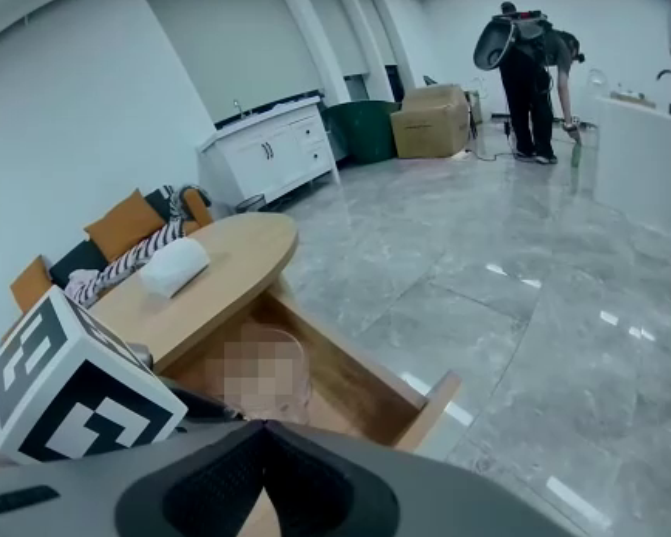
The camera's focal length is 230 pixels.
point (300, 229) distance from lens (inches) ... 62.5
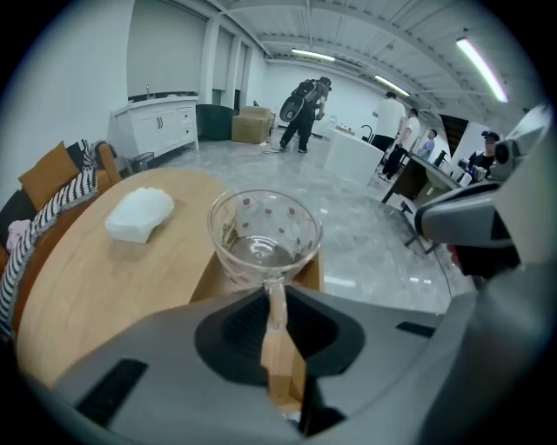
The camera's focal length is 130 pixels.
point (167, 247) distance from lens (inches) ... 7.3
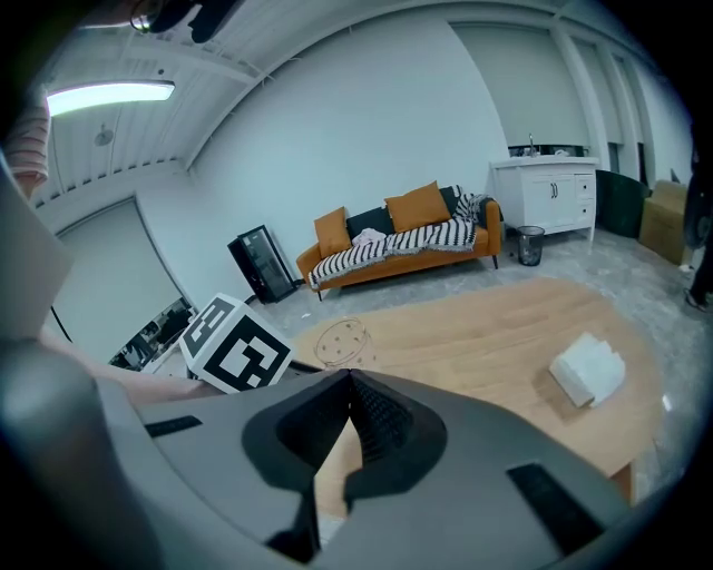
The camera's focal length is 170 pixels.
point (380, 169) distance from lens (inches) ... 57.4
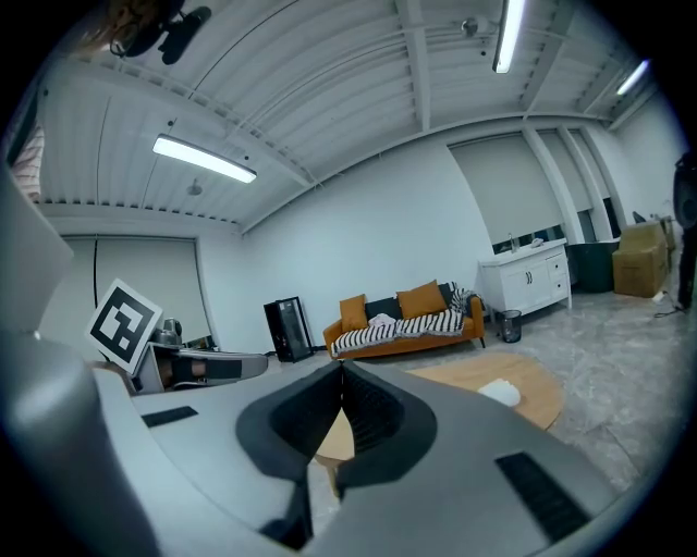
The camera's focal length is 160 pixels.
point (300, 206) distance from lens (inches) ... 103.2
